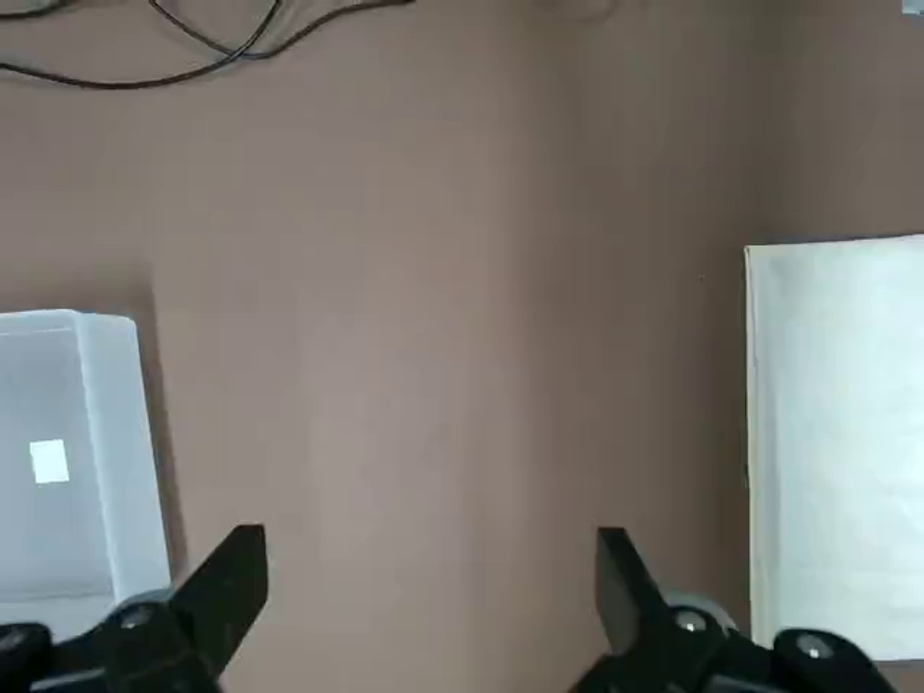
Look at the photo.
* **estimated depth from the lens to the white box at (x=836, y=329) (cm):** 58.7
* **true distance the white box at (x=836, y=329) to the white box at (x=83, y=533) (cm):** 83.8
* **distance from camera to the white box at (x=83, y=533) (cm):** 60.4
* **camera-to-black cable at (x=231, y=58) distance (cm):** 57.2
